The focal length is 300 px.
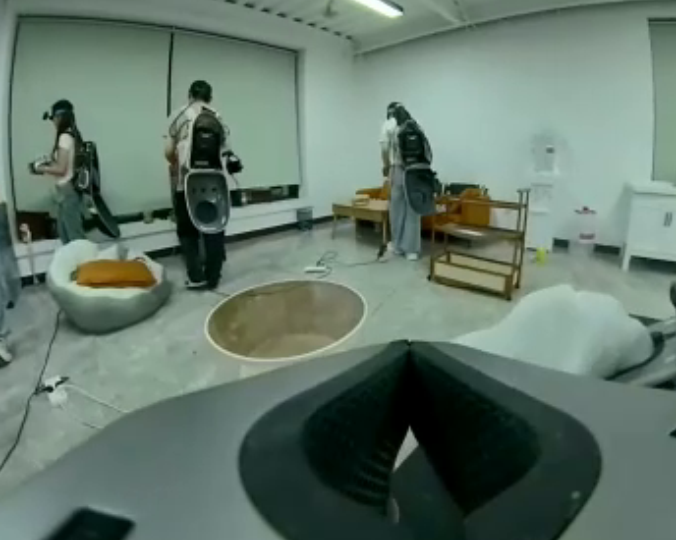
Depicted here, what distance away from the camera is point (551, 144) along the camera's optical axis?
2421 mm

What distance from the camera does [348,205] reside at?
345.9 cm

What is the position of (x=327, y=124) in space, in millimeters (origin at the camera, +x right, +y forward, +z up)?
(-227, 4140, 2155)

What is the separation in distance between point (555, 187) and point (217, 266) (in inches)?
131.92

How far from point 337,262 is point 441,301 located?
1227 mm

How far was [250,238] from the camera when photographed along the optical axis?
13.098 ft

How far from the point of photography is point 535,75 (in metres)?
2.32

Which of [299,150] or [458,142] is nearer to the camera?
[458,142]

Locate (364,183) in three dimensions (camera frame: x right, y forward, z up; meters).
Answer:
(0.404, 4.665, 1.392)

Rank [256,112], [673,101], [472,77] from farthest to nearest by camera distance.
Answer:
[256,112]
[472,77]
[673,101]

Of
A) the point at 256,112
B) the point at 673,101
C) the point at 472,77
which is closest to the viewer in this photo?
the point at 673,101

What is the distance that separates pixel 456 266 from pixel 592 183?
1.85m

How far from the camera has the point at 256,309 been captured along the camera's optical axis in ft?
4.58

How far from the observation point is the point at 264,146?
3.83 meters

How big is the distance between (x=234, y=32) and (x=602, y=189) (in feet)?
15.23

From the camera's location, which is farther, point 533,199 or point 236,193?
point 236,193

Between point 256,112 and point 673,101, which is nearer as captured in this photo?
point 673,101

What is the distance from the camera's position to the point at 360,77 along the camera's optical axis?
13.415ft

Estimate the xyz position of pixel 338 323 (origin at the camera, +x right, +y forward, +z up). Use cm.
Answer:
(0.2, 143.0, -24.8)

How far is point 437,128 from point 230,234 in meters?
3.03

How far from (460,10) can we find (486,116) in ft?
4.50

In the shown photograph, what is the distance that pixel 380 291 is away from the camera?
2327 mm

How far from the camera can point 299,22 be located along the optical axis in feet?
10.69
